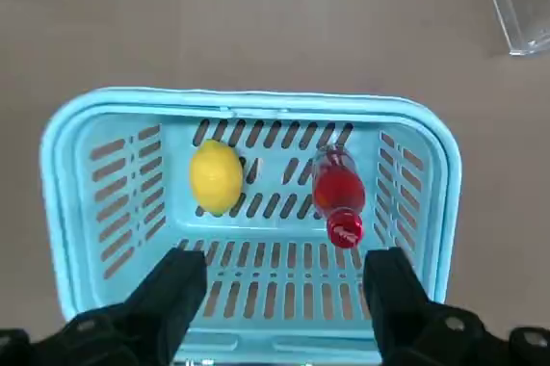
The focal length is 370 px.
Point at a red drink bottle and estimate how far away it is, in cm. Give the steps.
Pixel: (337, 194)
Endpoints: (313, 196), (365, 196)
Apparent size = 365 - 313 = 52 px
Real size ~ 4.8 cm
Distance from the camera = focal length * real size / apparent size = 370 * 4.8 / 52 = 34.2 cm
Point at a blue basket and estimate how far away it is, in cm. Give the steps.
Pixel: (251, 103)
Endpoints: (47, 222), (455, 236)
Apparent size = sqrt((455 - 47)**2 + (236 - 222)**2) = 408 px
Real size ~ 32.2 cm
Distance from the camera = focal length * real size / apparent size = 370 * 32.2 / 408 = 29.2 cm
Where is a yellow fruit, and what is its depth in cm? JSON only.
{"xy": [217, 176], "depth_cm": 40.9}
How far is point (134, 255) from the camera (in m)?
0.39
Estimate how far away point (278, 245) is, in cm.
46.4
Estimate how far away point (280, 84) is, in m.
0.45
